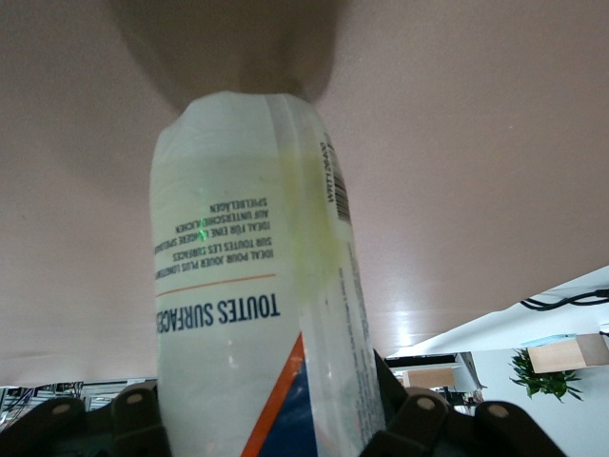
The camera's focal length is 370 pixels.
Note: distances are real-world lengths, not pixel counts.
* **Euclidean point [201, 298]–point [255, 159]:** 4.4 cm
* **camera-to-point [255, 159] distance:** 11.2 cm
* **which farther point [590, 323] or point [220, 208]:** point [590, 323]
